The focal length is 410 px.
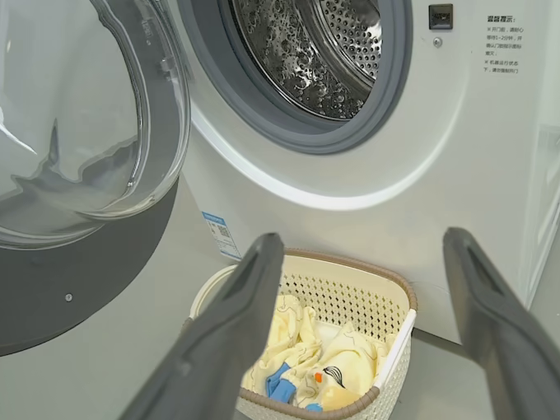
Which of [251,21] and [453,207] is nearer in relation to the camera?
[453,207]

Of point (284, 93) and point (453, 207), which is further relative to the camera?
point (284, 93)

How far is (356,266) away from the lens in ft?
1.94

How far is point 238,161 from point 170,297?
34.0 cm

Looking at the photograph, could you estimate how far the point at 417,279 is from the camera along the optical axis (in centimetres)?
53.2

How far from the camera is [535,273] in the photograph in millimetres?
547

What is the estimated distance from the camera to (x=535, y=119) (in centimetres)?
31.2

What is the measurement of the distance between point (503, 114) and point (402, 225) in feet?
0.65

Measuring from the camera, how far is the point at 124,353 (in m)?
0.76

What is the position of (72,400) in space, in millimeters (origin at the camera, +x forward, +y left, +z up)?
(710, 315, -294)

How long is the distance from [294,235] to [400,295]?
0.20 m

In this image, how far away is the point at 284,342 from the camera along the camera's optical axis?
1.940ft

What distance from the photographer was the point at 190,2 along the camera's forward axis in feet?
1.73

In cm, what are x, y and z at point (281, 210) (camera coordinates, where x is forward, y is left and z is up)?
(64.1, -0.4, -0.1)

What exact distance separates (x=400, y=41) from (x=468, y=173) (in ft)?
0.48

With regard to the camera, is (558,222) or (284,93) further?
(558,222)

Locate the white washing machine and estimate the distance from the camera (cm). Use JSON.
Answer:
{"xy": [415, 166], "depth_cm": 44.1}

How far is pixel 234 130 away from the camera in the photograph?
630mm
